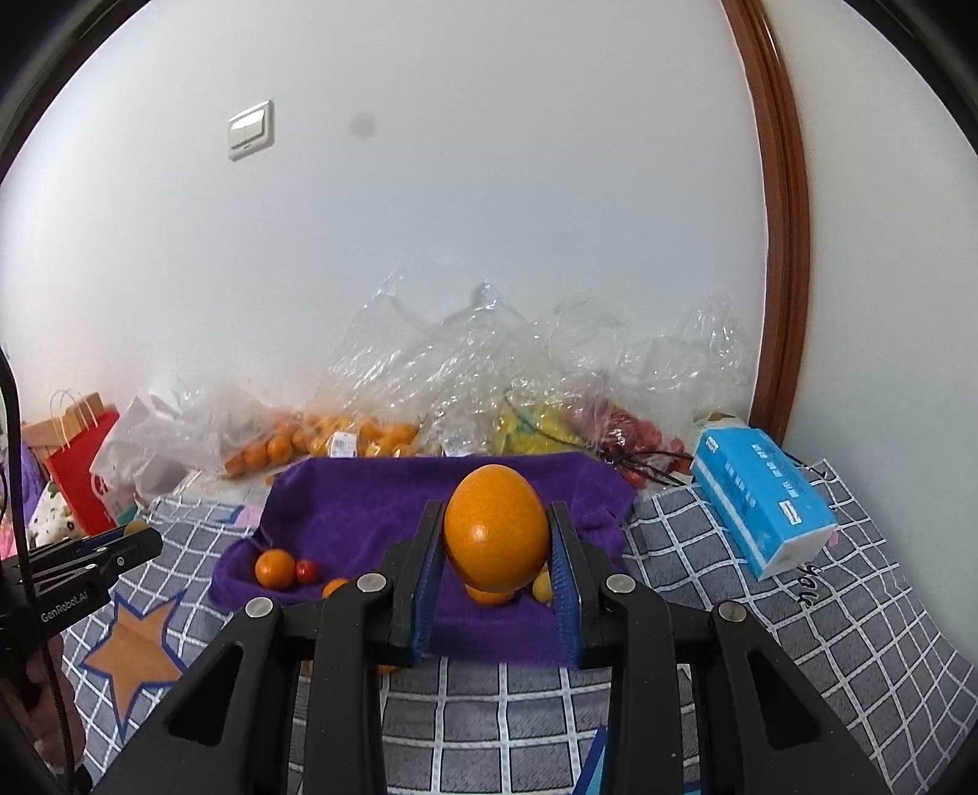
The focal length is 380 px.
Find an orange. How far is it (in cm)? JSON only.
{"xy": [497, 534], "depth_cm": 9.7}
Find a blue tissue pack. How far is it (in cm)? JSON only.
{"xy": [779, 523], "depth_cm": 23.2}
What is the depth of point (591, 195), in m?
0.422
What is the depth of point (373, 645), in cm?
6.4
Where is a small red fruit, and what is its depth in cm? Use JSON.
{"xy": [307, 572], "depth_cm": 28.6}
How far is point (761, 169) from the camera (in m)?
0.375
